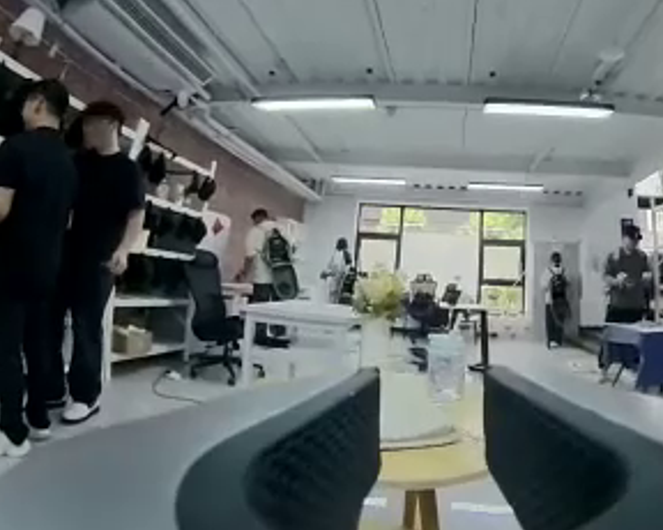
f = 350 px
(1) The table near <424, 468> — depth? A rough figure will do.
Solution: 50 centimeters
(2) Please report the distance between the lens and pixel <330, 194>. A rough figure will do.
Solution: 583 centimeters
(3) What's the length of the vector from pixel <613, 72> to the table near <424, 468>? A rough figure will do.
Solution: 352 centimeters
(4) What's the z-distance of pixel <143, 240> from the camera? A rough figure will do.
Solution: 309 centimeters
(5) What's the distance between pixel <330, 194> and pixel <420, 81>? A rough figure will do.
Solution: 295 centimeters
(6) Which one's nearer, pixel <270, 351> or pixel <162, 153>?
Solution: pixel <270, 351>
